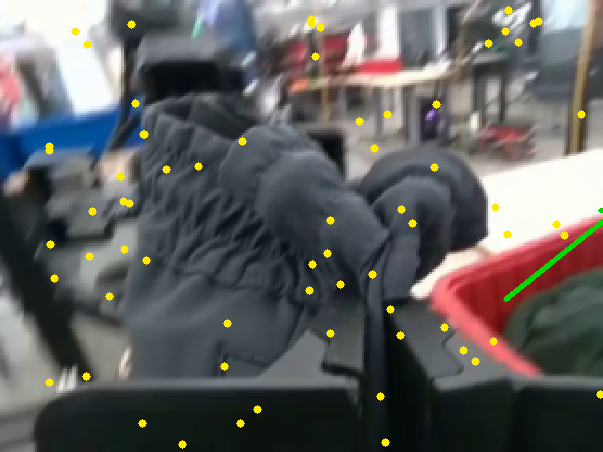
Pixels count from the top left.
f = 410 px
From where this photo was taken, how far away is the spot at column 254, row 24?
78.4 centimetres
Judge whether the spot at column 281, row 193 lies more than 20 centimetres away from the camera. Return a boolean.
false
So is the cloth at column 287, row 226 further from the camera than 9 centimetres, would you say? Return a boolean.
true
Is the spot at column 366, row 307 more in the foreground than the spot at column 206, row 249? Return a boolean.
true
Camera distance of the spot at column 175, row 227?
15.3 centimetres
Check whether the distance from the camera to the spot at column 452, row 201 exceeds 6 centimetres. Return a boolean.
true
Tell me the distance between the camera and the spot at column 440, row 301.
45.1 centimetres
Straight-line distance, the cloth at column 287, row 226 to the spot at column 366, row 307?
4.3 centimetres
